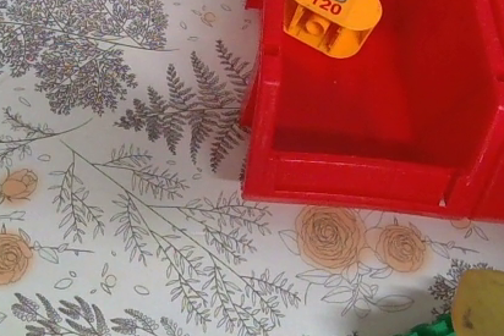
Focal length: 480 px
Moving left or right — which one takes the gripper away from the red tray seen at (423,124)?
Answer:
left
Will the fingertips go beyond the red tray seen at (423,124) if the gripper is pushed forward 0.1 m?
Answer:
no
